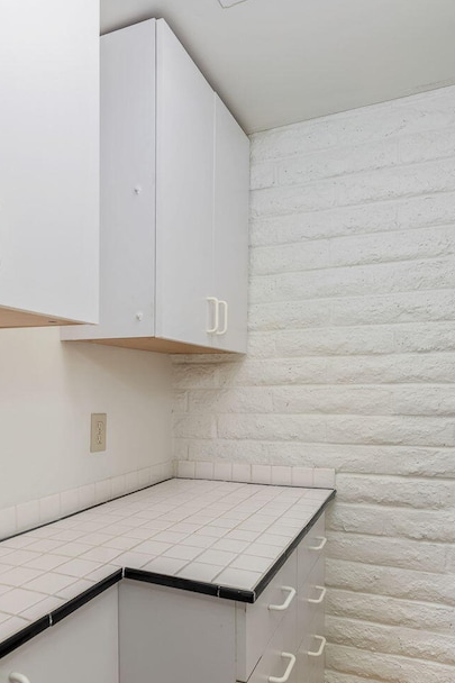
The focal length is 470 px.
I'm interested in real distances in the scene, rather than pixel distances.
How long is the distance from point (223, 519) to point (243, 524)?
8 centimetres

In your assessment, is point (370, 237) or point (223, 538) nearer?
point (223, 538)

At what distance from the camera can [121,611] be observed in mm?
1001

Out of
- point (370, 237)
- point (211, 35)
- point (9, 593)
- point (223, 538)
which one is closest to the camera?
point (9, 593)

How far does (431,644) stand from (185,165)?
1826 millimetres

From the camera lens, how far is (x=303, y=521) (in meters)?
1.31

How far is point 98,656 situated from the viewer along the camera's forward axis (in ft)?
3.07

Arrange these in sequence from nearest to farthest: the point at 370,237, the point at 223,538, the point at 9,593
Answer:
1. the point at 9,593
2. the point at 223,538
3. the point at 370,237

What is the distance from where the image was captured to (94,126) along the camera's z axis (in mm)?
1107

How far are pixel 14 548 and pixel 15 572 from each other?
0.16m

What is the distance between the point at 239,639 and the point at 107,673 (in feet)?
1.08

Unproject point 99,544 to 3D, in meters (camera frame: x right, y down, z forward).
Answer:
(-0.32, 0.52, 1.14)

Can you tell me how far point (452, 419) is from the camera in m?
1.60

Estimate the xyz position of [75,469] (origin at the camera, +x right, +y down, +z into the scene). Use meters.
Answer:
(-0.48, 0.41, 1.46)

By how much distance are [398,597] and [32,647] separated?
134cm

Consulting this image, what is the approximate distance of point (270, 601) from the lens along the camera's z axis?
3.26 feet

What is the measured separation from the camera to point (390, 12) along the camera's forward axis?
4.68 ft

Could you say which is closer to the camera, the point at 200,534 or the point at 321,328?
the point at 200,534

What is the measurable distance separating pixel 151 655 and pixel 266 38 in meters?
1.72

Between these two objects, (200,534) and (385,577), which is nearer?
(200,534)

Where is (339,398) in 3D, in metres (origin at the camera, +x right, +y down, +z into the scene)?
(0.44, 0.23, 1.77)

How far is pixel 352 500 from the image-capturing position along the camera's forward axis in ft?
5.60

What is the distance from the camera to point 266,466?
6.11 ft
